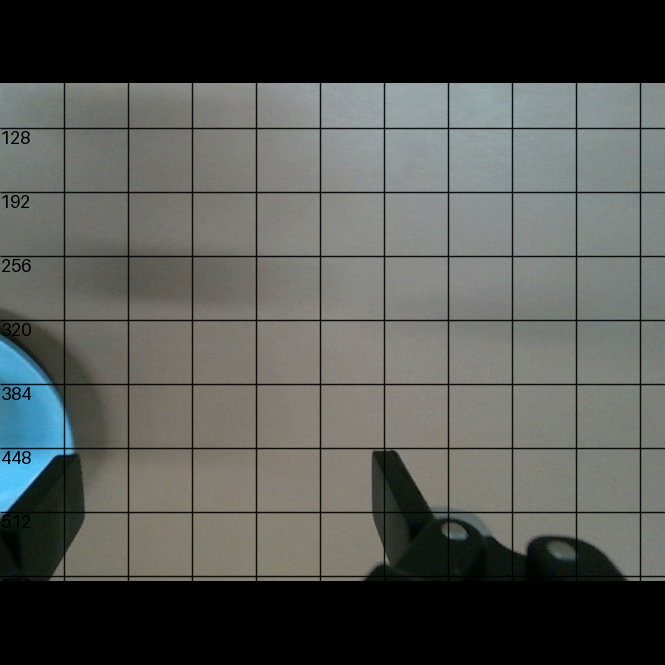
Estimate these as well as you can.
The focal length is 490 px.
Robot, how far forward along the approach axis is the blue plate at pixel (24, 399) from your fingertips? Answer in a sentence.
Ignoring sideways offset, the blue plate at pixel (24, 399) is ahead of the fingertips along the approach axis by 19.6 centimetres.
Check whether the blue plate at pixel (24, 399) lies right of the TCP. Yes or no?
no
